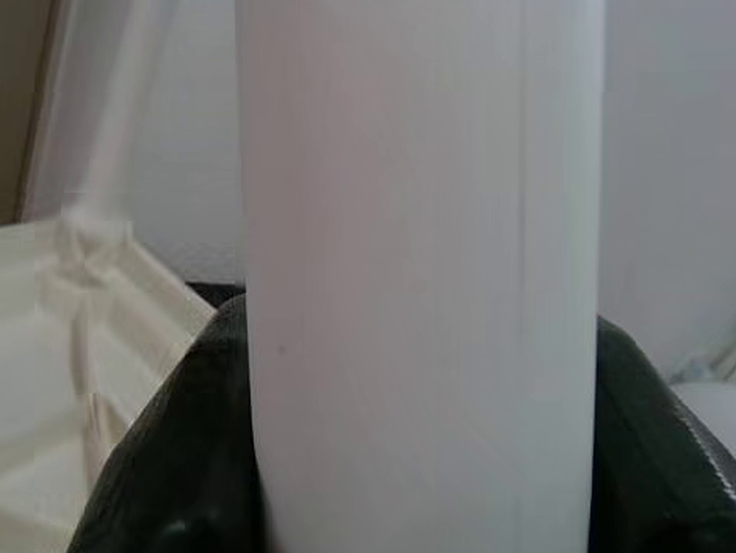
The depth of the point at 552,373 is 6 centimeters.
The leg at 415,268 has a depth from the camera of 6 centimeters.
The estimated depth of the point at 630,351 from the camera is 7 centimeters.
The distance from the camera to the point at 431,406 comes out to 6 centimeters.
